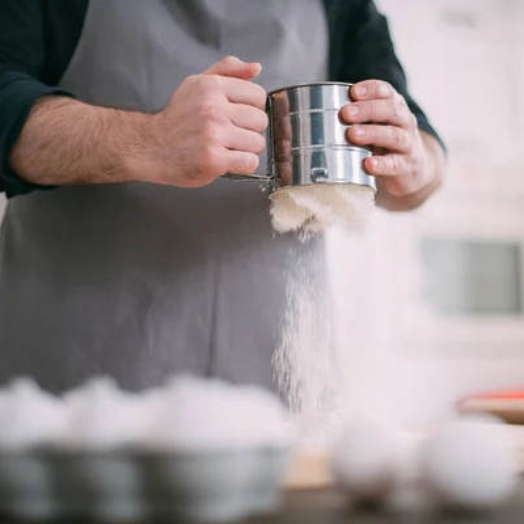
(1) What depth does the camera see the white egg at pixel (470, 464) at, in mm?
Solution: Approx. 679 mm.
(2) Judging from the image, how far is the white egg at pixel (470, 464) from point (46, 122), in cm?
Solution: Approx. 41.2 cm.
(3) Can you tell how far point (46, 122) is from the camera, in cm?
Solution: Approx. 94.6 cm.
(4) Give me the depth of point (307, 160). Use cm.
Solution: Approx. 87.9 cm.
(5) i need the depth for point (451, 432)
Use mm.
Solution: Approx. 693 mm.
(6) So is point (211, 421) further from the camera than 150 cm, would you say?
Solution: No.
